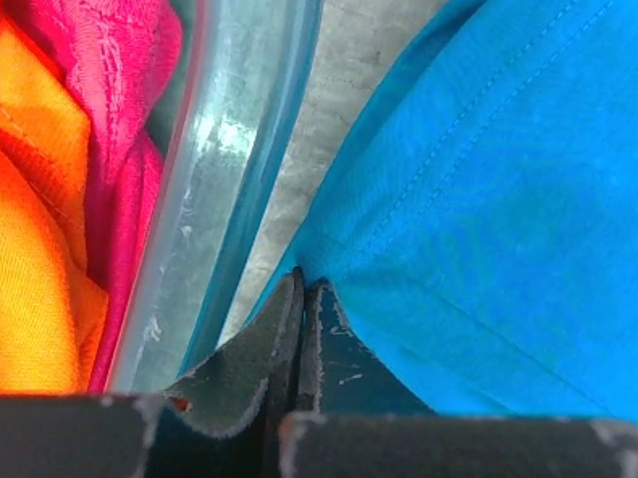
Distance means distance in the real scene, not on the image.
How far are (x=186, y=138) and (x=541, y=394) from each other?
0.122 m

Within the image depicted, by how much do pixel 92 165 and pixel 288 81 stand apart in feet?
0.154

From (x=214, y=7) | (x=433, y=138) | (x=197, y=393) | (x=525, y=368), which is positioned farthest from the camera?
(x=525, y=368)

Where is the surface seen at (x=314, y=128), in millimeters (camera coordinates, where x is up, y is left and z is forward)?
(29, 1, 166)

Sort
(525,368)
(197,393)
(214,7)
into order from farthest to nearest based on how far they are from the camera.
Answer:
(525,368)
(214,7)
(197,393)

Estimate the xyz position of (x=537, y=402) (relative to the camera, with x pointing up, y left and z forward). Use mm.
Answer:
(-47, -63, 182)

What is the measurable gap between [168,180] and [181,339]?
0.036 metres

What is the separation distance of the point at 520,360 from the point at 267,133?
9.8 centimetres

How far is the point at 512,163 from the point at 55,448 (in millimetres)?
142

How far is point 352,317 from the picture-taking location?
173 millimetres

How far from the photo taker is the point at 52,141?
130 mm

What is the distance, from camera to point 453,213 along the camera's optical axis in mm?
162

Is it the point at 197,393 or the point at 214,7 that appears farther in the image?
the point at 214,7

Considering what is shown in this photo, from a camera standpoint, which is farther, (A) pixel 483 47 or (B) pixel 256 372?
(A) pixel 483 47

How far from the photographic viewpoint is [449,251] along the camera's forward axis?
0.166 m

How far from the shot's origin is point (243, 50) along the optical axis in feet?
0.428

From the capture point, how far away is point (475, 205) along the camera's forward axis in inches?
6.36

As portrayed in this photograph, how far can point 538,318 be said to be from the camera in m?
0.173

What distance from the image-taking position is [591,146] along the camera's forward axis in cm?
15.5

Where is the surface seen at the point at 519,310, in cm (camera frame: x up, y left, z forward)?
(-2.0, -5.5, 17.2)

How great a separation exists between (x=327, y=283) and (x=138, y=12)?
0.228 feet

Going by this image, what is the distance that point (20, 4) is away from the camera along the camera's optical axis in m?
0.131

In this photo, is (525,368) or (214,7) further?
(525,368)
